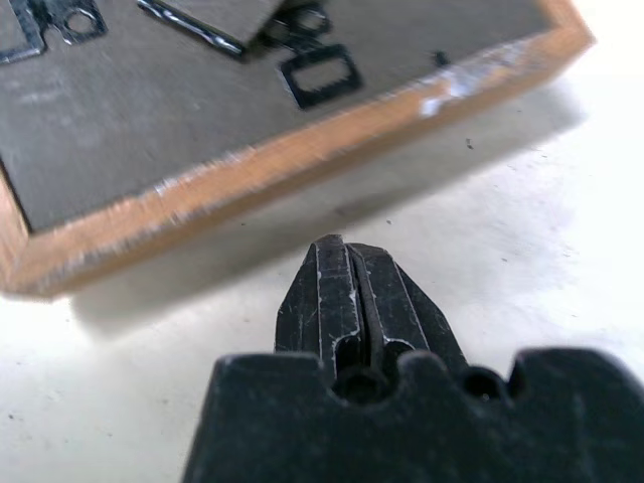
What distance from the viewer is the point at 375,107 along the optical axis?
110 mm

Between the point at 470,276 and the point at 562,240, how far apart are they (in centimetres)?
3.6

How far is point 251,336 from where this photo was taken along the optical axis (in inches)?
4.47

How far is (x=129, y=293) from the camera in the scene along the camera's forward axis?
0.12 m

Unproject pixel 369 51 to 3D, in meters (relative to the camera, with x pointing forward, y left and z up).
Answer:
(0.113, -0.015, 0.054)

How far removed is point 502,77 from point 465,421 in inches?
4.01

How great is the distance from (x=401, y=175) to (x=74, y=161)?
0.10 meters

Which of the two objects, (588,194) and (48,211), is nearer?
(48,211)

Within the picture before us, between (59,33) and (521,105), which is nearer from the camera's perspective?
(59,33)

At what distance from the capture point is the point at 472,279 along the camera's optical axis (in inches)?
4.89

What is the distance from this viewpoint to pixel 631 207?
0.14 m

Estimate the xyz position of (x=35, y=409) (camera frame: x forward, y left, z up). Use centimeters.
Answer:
(10.4, 7.5, -4.4)

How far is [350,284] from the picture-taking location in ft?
0.27

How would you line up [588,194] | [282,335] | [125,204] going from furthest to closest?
[588,194] > [125,204] > [282,335]

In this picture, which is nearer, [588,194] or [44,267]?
[44,267]

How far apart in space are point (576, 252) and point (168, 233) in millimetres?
127

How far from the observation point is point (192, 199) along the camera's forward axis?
100mm

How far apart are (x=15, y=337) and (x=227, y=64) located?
0.09m

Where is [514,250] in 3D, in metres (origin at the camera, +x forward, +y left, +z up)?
(0.129, -0.064, -0.003)

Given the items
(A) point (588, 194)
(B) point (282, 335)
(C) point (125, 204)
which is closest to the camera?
(B) point (282, 335)

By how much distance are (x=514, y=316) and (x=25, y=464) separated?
0.458 feet

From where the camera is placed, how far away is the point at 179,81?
0.10m

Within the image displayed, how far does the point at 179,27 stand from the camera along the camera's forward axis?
0.11 meters
